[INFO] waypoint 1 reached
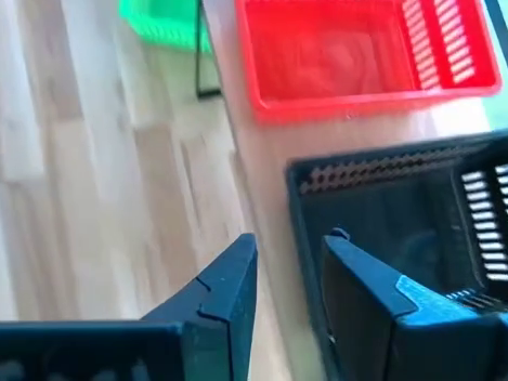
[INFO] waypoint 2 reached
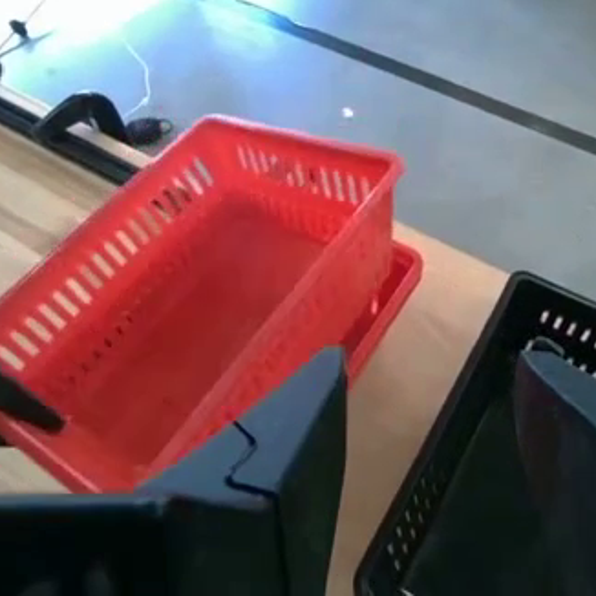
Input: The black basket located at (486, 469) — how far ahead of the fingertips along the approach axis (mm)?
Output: 137 mm
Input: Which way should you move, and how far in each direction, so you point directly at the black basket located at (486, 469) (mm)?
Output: 42 mm right / 133 mm down
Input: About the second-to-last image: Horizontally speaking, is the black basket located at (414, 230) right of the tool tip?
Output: Yes
